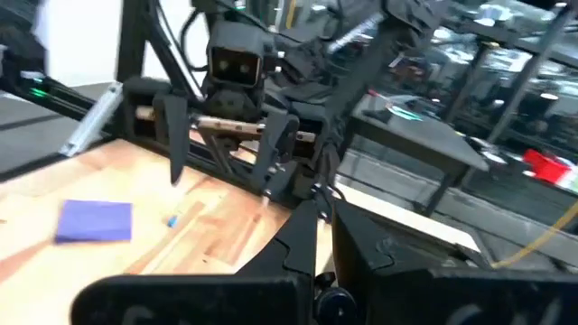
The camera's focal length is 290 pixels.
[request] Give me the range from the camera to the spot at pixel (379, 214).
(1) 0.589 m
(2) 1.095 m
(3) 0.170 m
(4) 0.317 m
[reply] 1
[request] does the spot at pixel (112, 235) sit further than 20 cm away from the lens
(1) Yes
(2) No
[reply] 1
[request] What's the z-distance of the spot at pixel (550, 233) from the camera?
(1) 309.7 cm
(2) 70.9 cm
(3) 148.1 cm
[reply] 1
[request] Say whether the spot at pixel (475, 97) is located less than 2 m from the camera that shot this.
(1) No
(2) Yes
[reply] 1
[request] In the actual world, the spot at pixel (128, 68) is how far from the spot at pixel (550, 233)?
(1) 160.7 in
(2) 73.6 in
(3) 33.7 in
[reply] 1
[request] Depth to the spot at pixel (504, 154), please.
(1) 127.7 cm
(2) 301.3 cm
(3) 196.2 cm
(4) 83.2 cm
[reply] 3
